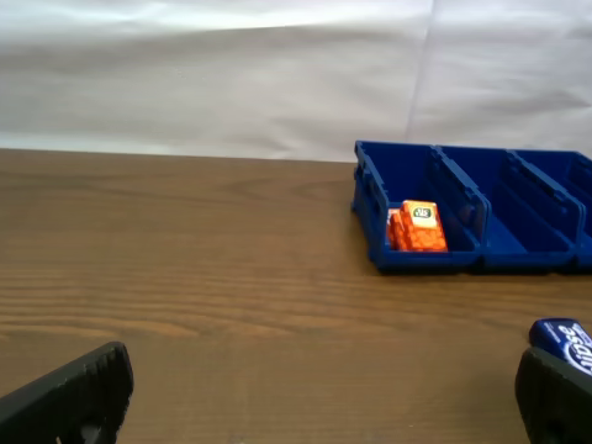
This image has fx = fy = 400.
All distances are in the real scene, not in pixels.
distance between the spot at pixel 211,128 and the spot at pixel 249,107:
6.4 cm
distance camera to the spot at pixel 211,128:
58.2 cm
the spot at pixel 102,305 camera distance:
34.0 cm
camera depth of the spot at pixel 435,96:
56.9 cm
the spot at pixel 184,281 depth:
36.9 cm
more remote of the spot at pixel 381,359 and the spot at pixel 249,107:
the spot at pixel 249,107
